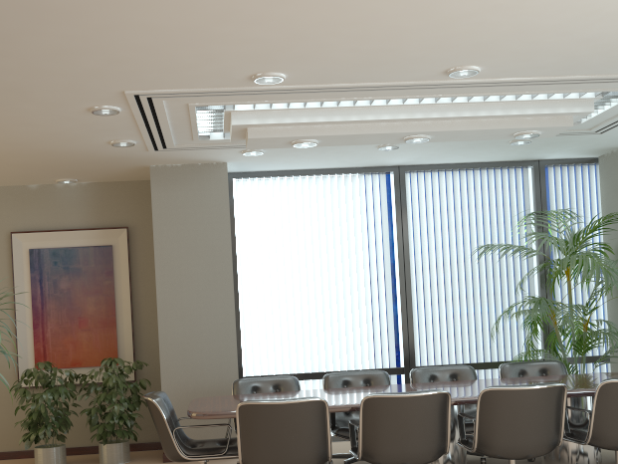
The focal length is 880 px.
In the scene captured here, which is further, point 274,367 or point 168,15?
point 274,367

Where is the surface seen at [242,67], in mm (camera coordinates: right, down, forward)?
(-430, -1051, 5733)

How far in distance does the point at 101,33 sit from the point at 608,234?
6.85 metres

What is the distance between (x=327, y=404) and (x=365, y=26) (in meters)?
2.57

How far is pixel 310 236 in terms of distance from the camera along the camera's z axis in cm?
995

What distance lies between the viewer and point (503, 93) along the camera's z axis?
6.85 m

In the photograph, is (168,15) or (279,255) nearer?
(168,15)

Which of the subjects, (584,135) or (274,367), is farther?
(274,367)

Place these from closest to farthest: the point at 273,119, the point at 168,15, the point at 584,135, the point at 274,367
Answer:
the point at 168,15 → the point at 273,119 → the point at 584,135 → the point at 274,367

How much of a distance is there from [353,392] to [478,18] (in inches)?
136

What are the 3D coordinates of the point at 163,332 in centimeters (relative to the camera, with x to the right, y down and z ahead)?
(-149, 102, 889)

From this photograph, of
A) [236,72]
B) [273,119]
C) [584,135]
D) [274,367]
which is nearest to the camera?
[236,72]

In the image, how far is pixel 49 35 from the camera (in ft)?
16.0

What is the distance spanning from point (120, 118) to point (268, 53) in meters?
1.93

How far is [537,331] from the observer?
30.3 ft

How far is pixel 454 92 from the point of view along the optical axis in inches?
265

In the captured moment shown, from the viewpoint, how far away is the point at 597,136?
8.93 metres

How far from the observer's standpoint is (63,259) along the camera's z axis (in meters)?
9.73

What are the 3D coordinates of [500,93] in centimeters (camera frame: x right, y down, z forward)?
(145, -105, 685)

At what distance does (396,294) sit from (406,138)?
118 inches

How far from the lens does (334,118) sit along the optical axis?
7024mm

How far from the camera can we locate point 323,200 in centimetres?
995

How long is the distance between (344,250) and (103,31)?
17.9ft
